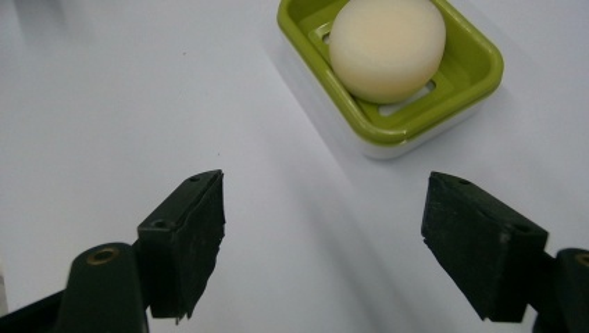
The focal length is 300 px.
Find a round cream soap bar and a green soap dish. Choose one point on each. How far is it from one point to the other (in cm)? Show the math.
Round cream soap bar: pixel (386, 35), depth ≈ 16.5 cm
Green soap dish: pixel (391, 132), depth ≈ 16.0 cm
Gap across the image ≈ 5.4 cm
Depth gap = 16.5 − 16.0 = 0.5 cm
Total distance = √(gap across the image² + depth gap²) = √(5.4² + 0.5²) = 5.4 cm
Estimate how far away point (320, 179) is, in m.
0.191
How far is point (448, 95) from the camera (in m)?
0.185
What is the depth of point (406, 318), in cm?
15.9
